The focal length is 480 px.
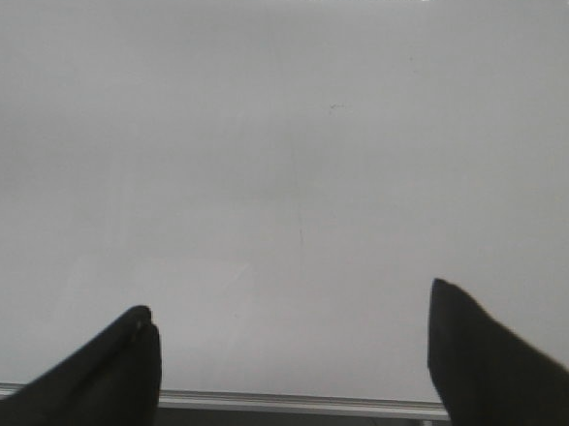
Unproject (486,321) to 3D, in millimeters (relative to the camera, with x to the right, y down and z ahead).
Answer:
(41, 22, 97)

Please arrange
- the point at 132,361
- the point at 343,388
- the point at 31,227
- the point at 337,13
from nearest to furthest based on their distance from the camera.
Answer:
the point at 132,361 → the point at 337,13 → the point at 31,227 → the point at 343,388

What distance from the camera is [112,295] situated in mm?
374

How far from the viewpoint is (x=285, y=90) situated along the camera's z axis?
12.07 inches

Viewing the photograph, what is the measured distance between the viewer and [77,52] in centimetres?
30.3

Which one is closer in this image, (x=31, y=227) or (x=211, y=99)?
(x=211, y=99)

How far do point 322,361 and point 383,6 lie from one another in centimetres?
26.9

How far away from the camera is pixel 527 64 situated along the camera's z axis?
0.963ft

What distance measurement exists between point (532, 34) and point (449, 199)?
0.372 ft

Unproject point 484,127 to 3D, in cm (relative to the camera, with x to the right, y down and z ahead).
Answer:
(13.0, -5.6, 31.0)

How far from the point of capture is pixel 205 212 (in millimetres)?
343

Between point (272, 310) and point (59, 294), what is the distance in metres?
0.17

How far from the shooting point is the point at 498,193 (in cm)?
32.8

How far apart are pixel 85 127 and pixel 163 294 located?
5.38 inches

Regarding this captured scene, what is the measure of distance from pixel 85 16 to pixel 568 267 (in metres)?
0.37

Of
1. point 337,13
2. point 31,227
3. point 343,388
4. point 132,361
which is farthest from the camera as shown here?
point 343,388

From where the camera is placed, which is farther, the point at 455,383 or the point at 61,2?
the point at 61,2

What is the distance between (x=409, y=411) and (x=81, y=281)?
0.28 m

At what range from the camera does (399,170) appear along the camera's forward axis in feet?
1.07

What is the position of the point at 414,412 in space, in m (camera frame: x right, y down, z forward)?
(0.108, 0.167, 0.403)

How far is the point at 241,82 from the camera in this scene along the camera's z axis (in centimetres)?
30.6

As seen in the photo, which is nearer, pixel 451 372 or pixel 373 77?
pixel 451 372

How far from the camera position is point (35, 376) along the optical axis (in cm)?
40.8
